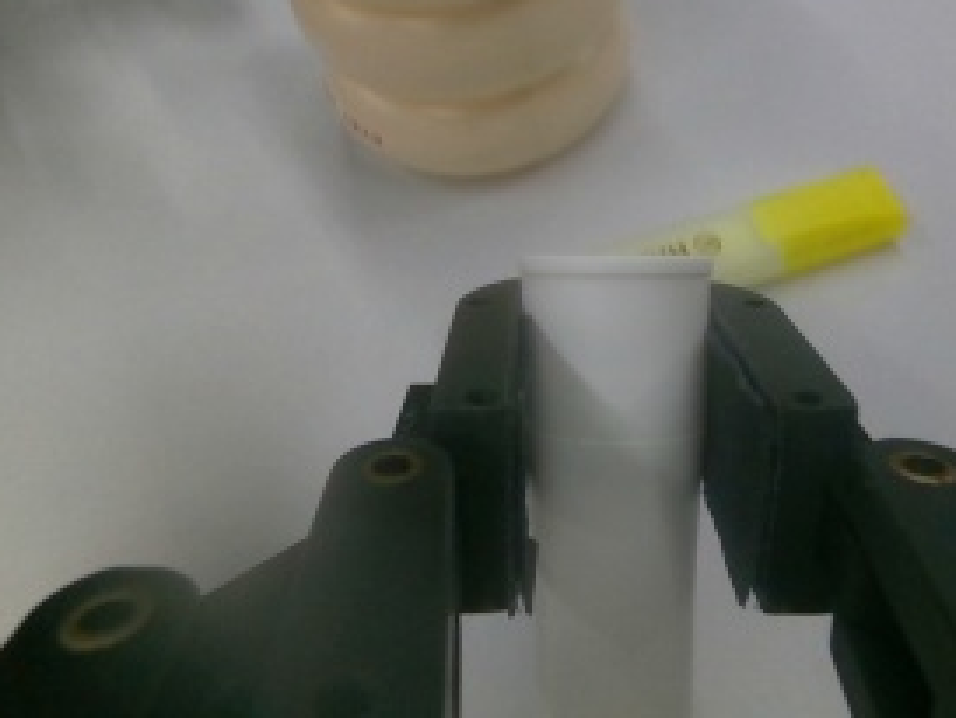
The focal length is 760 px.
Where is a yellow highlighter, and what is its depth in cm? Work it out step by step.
Pixel: (835, 218)
Edge pixels: (750, 200), (775, 276)
Apparent span = √((775 − 750)² + (276 − 200)²) = 80 px
Physical span ≈ 2.3 cm
Depth = focal length × physical span ÷ apparent span = 760 × 2.3 ÷ 80 = 21.8 cm
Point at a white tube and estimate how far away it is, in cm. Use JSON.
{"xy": [618, 306], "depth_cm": 8.4}
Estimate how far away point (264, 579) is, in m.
0.06
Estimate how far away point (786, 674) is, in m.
0.17
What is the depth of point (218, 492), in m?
0.20
